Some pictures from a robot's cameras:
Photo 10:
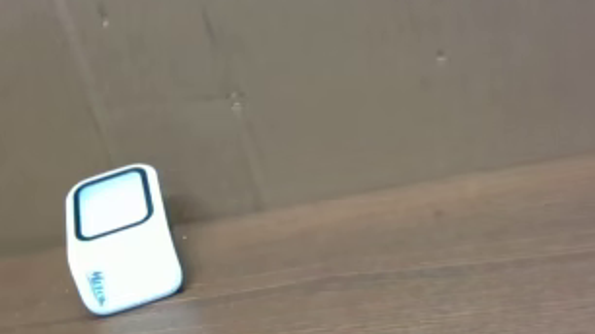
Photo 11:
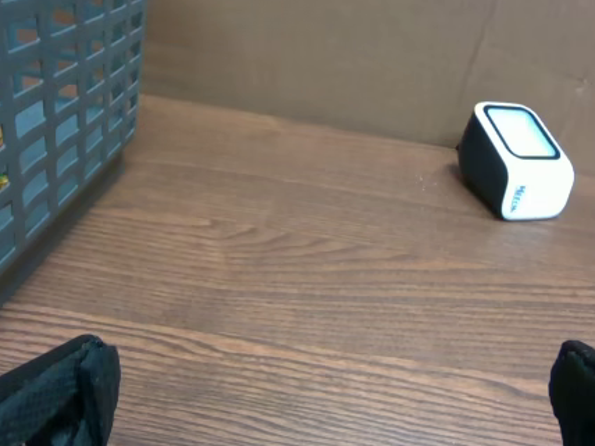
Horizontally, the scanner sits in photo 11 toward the right.
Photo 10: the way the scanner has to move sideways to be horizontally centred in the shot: right.
